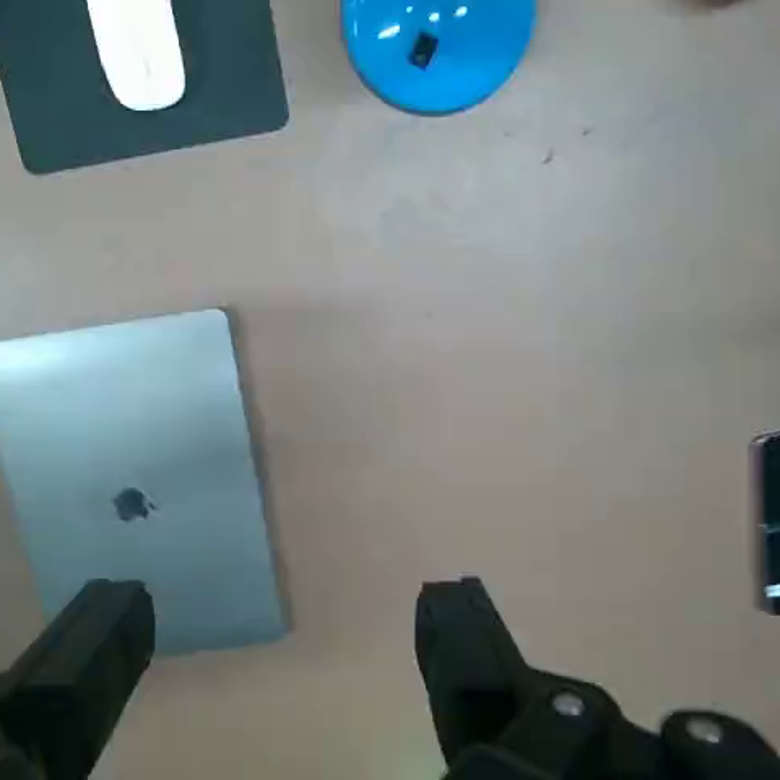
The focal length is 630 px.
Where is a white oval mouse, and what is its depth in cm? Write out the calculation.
Pixel: (140, 57)
Endpoints: (99, 60), (180, 42)
Size in pixels = sqrt((180 - 99)^2 + (60 - 42)^2) = 83 px
Actual size: about 5.9 cm
Depth = focal length * actual size / size in pixels = 630 * 5.9 / 83 = 44.8 cm
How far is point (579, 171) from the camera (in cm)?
48.3
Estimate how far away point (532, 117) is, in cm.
47.4
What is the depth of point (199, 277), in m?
0.500
